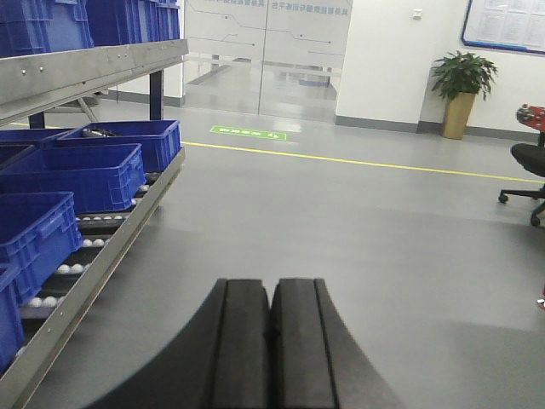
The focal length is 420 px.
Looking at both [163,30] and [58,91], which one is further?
[163,30]

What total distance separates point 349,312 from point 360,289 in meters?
0.178

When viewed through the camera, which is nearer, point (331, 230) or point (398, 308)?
point (398, 308)

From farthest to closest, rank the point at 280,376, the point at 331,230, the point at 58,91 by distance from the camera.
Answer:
the point at 331,230, the point at 58,91, the point at 280,376

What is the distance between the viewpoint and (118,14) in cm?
124.1

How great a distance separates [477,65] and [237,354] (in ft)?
16.632

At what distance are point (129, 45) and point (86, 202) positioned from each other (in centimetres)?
54.6

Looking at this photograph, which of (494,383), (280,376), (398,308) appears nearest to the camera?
(280,376)

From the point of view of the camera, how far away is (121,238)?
4.299 ft

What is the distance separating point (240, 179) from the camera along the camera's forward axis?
286.0cm

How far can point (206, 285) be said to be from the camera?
1.674m

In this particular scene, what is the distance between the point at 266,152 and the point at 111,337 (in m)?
2.376

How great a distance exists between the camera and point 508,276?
198.1cm

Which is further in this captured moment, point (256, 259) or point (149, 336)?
point (256, 259)

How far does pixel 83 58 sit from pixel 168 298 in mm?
938

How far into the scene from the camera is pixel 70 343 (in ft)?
4.314

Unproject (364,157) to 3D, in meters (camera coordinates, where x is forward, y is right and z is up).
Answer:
(3.693, 0.881, 0.247)

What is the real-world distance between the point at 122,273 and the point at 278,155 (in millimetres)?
2007

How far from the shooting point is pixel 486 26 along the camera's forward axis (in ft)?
15.292

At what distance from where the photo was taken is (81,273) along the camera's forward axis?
43.35 inches

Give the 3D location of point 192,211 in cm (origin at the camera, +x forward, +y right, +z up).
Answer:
(230.9, -40.1, -14.6)

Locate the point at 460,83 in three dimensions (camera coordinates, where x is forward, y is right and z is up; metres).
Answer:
(4.510, 2.084, 1.082)

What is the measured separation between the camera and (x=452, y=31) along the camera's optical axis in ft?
15.374
